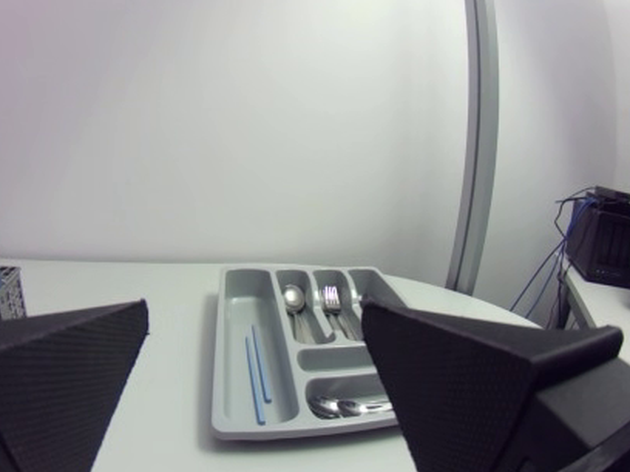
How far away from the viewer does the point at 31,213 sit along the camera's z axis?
2.030 ft

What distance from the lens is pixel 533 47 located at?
917 mm

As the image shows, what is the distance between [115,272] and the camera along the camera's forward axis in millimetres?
648

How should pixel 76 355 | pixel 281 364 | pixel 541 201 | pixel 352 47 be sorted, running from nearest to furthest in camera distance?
pixel 76 355 → pixel 281 364 → pixel 352 47 → pixel 541 201

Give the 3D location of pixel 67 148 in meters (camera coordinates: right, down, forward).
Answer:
(-0.537, -0.191, 0.613)

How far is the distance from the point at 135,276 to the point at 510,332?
27.82 inches

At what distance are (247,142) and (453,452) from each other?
0.748 m

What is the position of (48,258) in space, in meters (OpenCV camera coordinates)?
(-0.627, 0.062, 0.660)

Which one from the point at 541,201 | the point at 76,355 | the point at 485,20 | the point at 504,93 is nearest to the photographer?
the point at 76,355

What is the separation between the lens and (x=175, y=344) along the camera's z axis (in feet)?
1.450

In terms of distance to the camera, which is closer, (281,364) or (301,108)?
(281,364)

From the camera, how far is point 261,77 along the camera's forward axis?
71.1 cm

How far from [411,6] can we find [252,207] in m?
0.681

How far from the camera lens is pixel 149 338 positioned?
0.446 meters

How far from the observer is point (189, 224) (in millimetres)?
751

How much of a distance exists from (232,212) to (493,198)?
0.778m

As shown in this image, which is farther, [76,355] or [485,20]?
[485,20]

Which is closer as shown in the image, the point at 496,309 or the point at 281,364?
the point at 281,364

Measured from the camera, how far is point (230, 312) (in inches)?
21.89

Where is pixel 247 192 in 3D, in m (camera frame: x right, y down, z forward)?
(-0.150, -0.099, 0.773)

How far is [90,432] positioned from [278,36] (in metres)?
0.805

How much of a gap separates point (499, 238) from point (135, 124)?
3.591 ft

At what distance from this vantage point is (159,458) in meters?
0.252
